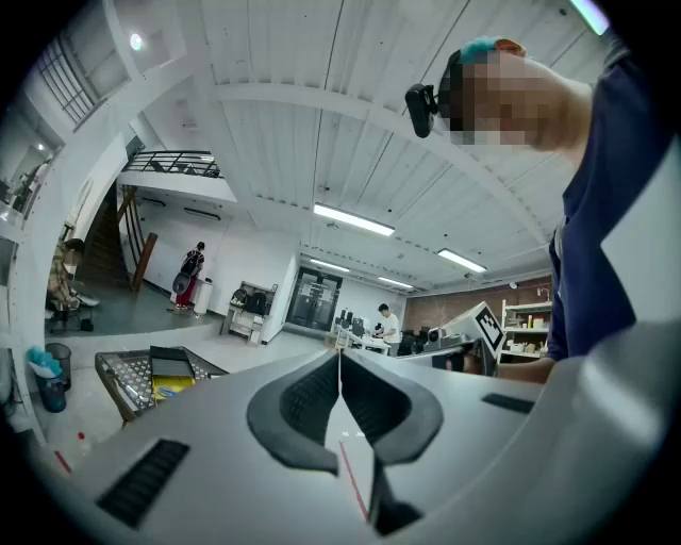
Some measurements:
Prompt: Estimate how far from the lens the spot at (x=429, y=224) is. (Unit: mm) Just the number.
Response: 2411

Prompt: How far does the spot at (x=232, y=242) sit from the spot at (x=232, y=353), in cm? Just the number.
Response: 267.7

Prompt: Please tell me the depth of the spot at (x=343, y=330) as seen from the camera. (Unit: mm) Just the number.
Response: 4475

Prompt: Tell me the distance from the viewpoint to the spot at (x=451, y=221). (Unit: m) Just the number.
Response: 2.188

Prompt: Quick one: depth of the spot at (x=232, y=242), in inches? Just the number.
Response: 140.9

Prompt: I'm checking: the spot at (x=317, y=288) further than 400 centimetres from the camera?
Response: yep

